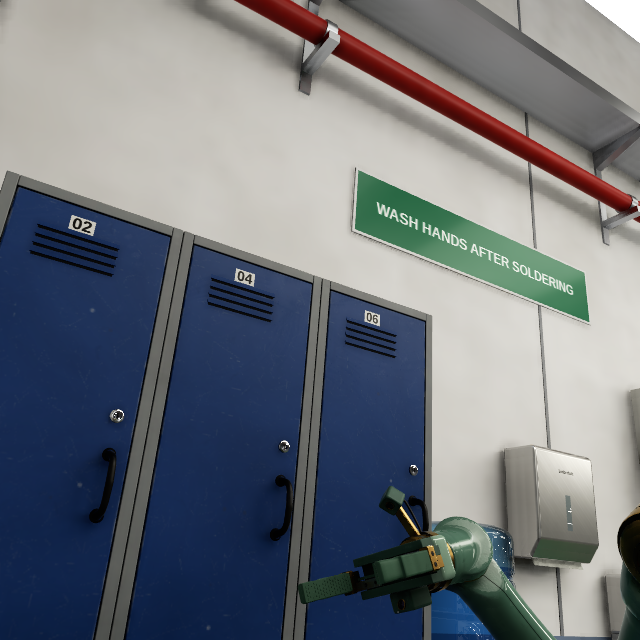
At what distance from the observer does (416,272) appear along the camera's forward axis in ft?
6.716

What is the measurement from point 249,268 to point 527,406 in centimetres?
138.3

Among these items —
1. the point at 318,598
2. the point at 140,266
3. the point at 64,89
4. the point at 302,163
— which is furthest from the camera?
the point at 302,163

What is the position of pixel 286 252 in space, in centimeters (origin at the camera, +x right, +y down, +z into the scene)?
(-9.9, -20.0, 178.2)

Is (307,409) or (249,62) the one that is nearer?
(307,409)

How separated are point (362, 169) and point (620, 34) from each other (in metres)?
2.459

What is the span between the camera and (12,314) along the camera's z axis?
0.911 m

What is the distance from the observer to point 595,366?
7.990ft

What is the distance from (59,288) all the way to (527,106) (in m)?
2.351

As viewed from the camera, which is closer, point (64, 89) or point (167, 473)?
point (167, 473)

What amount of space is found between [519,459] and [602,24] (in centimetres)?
276.2

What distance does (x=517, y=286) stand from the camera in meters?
2.304

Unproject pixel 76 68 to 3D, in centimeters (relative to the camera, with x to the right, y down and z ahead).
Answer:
(-64.3, -66.5, 159.2)

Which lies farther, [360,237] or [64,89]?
[360,237]

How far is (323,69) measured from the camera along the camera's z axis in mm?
2094

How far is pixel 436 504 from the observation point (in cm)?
180.6

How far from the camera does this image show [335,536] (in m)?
1.090

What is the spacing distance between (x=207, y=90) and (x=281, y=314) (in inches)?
37.88

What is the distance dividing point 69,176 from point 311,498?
0.998m

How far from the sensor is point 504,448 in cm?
202.6

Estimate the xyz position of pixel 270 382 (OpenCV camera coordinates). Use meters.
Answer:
(-0.091, 0.115, 1.111)

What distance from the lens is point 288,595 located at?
1012 millimetres

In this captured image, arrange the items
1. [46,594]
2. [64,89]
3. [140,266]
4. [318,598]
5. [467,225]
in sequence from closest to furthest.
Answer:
[318,598] < [46,594] < [140,266] < [64,89] < [467,225]
